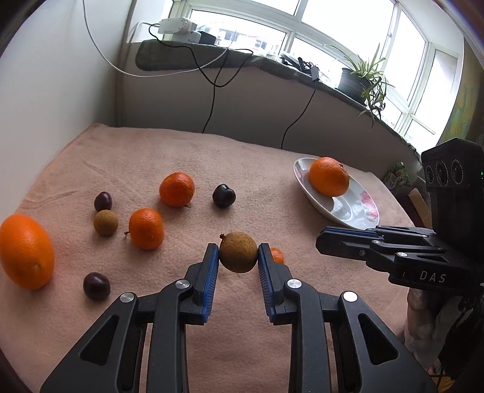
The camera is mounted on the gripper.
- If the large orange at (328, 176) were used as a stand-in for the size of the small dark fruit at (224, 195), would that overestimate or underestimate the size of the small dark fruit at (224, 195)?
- overestimate
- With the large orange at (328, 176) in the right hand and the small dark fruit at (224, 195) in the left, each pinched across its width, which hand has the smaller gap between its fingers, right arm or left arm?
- left arm
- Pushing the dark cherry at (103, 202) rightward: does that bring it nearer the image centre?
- yes
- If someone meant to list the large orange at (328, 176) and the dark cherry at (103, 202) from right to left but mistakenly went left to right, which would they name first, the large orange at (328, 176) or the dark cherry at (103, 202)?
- the dark cherry
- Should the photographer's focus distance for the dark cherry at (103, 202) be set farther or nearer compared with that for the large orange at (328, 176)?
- nearer
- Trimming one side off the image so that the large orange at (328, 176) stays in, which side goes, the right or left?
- left
